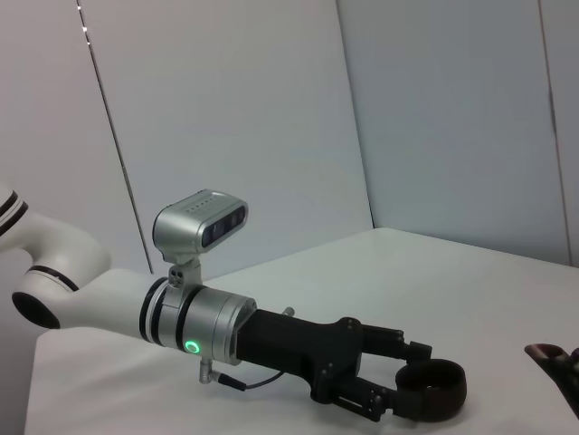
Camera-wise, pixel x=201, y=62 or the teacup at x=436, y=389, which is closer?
Looks like the teacup at x=436, y=389.
